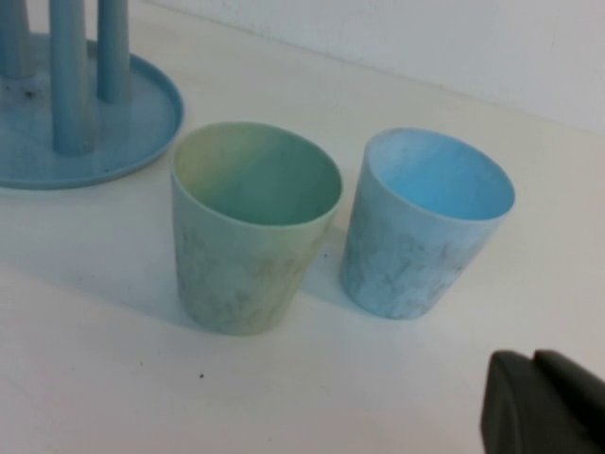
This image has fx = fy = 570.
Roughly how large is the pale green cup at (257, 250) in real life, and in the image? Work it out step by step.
True size ~ 10.6 cm
Edges: (257, 123), (257, 333)
Size in the image = 333 - 123 = 210 px
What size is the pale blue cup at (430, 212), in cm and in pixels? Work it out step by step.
True size ~ 10.4 cm
Edges: (407, 319), (448, 136)
Size in the image = sqrt((448 - 407)**2 + (319 - 136)**2) = 188 px
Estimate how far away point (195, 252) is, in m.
0.25
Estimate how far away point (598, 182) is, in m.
0.50
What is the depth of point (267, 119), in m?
0.45
